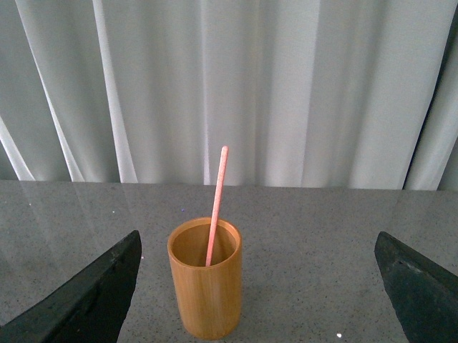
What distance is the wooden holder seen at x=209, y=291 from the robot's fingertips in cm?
The wooden holder seen at x=209, y=291 is located 22 cm from the end effector's fingertips.

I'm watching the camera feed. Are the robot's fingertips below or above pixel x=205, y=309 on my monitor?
The robot's fingertips appear above pixel x=205, y=309 in the 2D image.

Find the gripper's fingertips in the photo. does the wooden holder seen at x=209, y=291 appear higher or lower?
The wooden holder seen at x=209, y=291 is lower in the photo.

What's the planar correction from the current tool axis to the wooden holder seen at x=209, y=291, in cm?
In the gripper's frame, pointing the fingers straight at the wooden holder seen at x=209, y=291 calls for a shift of 3 cm to the left and 19 cm down.

